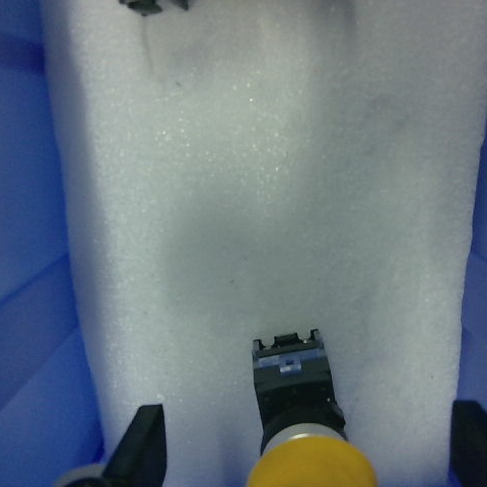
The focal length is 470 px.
- Which ways, and how much each, should the gripper shift so its fingertips land on the yellow button at [312, 461]? (in cm)
= right by 0.1, down by 0.2, back by 2.5
